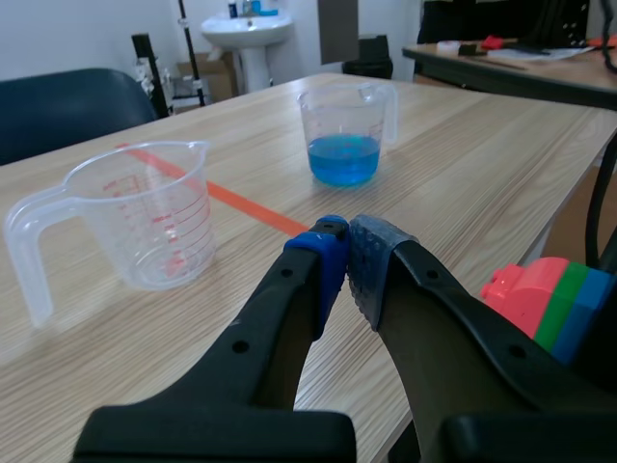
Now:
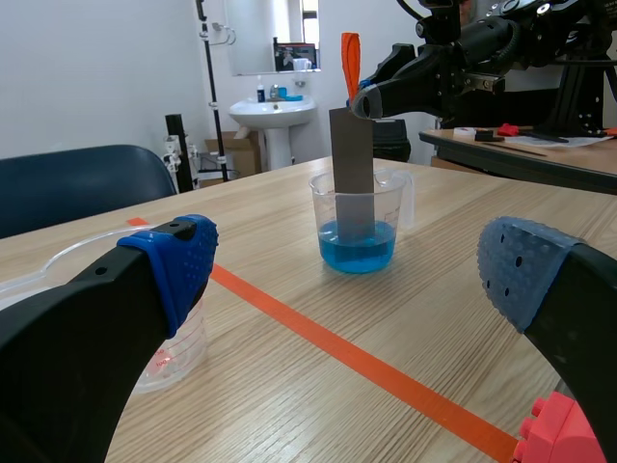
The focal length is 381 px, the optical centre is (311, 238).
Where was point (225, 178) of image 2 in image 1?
[202, 104]
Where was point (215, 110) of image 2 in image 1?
[185, 28]
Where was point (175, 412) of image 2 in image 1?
[196, 302]
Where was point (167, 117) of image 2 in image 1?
[133, 37]
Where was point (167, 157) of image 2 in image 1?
[139, 83]
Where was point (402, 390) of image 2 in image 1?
hidden
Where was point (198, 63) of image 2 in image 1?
out of view
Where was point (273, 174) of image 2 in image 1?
[255, 95]
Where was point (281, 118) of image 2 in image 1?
[256, 36]
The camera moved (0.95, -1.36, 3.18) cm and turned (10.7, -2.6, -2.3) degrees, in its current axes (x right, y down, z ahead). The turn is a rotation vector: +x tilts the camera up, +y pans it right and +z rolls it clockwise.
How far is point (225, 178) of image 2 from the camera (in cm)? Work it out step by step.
In image 1: (202, 104)
Lens distortion: small
Without the rotation = (202, 104) rotated by (-10.7, 2.6, 2.3) degrees = (229, 177)
Disparity in x = 229 - 225 = 4 px, too small to triangulate
Estimated depth ~ 195.8 cm
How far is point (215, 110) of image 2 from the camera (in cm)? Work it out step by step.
In image 1: (185, 28)
Lens distortion: small
Without the rotation = (185, 28) rotated by (-10.7, 2.6, 2.3) degrees = (219, 111)
Disparity in x = 219 - 215 = 4 px, too small to triangulate
Estimated depth ~ 176.3 cm
